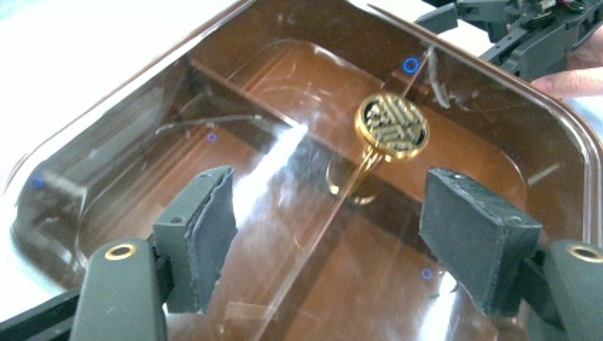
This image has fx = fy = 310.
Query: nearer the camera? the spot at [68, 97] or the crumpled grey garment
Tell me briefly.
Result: This photo doesn't show any crumpled grey garment.
Query: Report the depth value at the round gold patterned knob. Use inches. Use a full sentence.
Result: In camera coordinates, the round gold patterned knob has a depth of 5.2 inches.
